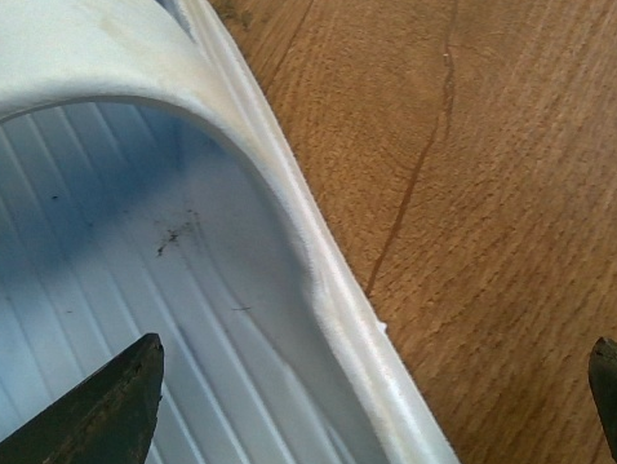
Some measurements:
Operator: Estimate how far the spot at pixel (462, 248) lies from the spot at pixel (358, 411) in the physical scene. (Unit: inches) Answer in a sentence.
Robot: The estimated distance from the spot at pixel (462, 248) to the spot at pixel (358, 411) is 1.8 inches.
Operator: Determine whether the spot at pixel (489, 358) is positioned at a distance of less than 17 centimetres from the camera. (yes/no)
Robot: yes
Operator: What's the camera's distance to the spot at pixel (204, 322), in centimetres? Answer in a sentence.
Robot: The spot at pixel (204, 322) is at a depth of 11.0 centimetres.
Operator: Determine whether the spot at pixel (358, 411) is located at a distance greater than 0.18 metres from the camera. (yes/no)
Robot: no
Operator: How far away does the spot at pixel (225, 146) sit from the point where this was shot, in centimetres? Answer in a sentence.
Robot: The spot at pixel (225, 146) lies at roughly 8.0 centimetres from the camera.
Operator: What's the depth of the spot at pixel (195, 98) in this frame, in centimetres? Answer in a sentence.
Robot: In camera coordinates, the spot at pixel (195, 98) has a depth of 7.5 centimetres.
